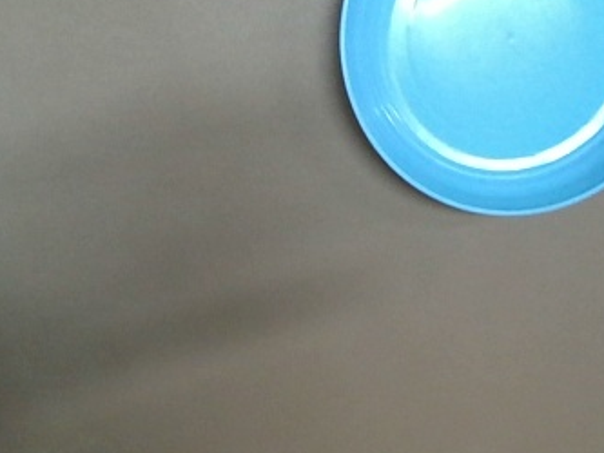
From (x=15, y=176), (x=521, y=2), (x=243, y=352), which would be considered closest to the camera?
(x=521, y=2)

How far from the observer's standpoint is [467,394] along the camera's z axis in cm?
45.3

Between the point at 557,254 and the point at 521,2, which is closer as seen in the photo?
the point at 521,2

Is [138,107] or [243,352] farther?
[243,352]

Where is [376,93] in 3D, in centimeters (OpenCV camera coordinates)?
(4.2, -7.4, 39.2)

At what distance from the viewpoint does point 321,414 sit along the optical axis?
457 millimetres

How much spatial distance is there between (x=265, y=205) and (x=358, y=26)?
0.384 ft

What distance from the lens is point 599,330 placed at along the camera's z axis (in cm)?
44.2

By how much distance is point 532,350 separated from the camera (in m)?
0.445

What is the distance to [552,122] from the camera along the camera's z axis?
0.404 m

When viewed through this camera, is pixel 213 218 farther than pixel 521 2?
Yes

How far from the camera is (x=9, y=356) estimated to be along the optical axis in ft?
1.463

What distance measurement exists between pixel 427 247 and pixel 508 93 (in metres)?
0.103

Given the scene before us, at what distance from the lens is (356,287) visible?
0.434 m

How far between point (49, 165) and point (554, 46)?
0.299m

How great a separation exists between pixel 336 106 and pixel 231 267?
0.116 meters

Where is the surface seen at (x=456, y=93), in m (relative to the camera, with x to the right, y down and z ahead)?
(0.089, -0.077, 0.401)

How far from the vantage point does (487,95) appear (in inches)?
15.79

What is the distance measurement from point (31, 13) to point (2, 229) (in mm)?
126

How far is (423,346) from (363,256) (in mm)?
73

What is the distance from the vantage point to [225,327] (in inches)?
17.36

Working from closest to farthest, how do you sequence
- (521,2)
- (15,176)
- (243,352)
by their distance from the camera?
1. (521,2)
2. (15,176)
3. (243,352)

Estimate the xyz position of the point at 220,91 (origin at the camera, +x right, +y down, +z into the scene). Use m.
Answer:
(-0.046, -0.077, 0.405)
